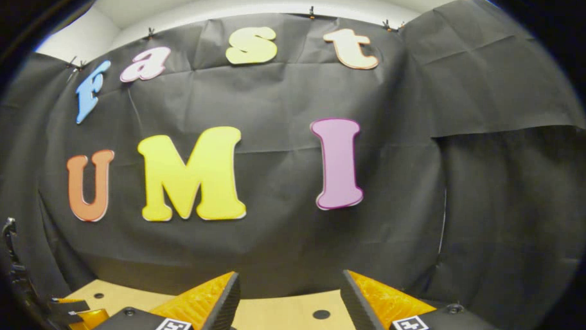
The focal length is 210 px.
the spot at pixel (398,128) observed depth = 69 cm.
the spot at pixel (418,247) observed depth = 63 cm.
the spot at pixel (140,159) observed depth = 55 cm.
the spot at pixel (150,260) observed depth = 50 cm.
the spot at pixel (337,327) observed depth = 39 cm.
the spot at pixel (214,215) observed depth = 56 cm.
